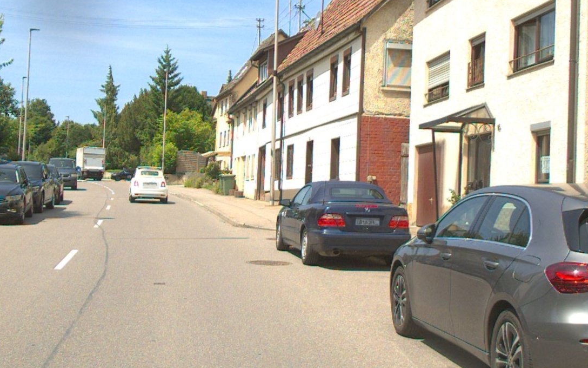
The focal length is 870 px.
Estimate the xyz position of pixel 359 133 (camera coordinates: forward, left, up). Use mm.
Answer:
(24715, -1819, 1342)

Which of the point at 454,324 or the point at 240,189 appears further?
the point at 240,189

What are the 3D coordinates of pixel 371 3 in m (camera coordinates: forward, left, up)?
(26.99, -2.36, 5.27)

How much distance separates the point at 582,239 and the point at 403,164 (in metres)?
19.4

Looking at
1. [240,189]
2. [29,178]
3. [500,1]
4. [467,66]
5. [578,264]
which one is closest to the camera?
[578,264]

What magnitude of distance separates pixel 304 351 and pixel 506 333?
1.88 m

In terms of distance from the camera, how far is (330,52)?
28227 mm

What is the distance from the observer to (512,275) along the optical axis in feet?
19.8

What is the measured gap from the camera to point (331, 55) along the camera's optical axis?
28.2 m

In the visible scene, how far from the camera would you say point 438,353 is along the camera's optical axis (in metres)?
7.47

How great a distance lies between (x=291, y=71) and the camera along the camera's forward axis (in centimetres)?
3295

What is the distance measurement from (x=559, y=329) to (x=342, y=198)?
30.4ft

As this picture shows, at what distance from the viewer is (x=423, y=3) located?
924 inches

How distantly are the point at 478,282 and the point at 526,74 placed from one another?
10.9 metres

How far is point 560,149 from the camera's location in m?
16.2

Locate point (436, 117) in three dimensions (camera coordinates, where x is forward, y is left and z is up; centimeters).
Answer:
(2211, -353, 158)

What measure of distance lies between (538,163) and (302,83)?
16544 millimetres

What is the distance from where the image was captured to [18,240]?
17376mm

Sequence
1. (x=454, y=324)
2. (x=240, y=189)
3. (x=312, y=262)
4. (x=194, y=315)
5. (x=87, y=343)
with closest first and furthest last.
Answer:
(x=87, y=343)
(x=454, y=324)
(x=194, y=315)
(x=312, y=262)
(x=240, y=189)

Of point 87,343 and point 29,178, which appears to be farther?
point 29,178

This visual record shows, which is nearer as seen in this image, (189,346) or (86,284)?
(189,346)

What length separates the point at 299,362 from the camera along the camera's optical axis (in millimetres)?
6971

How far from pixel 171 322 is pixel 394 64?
17485 millimetres
